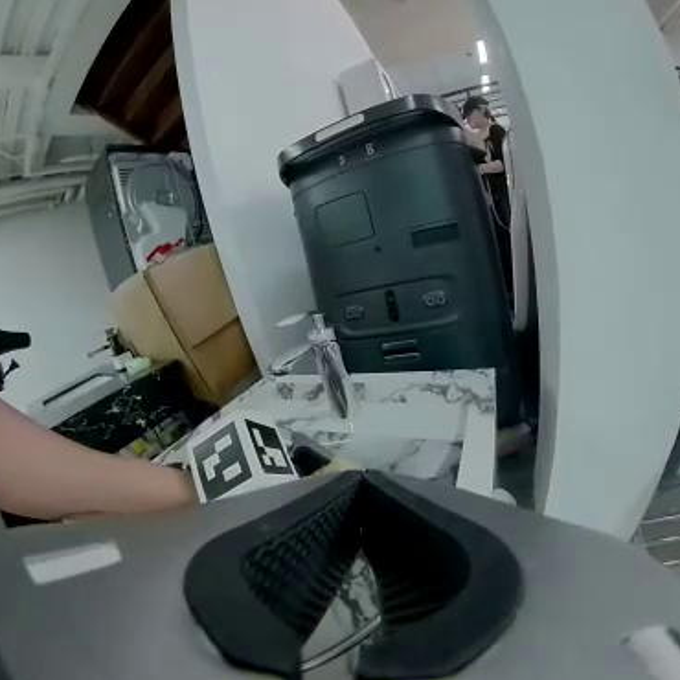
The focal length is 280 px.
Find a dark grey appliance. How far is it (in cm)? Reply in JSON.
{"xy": [388, 192], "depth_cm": 63.0}
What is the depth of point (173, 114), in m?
1.46
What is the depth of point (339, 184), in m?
0.66
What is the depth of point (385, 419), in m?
0.40
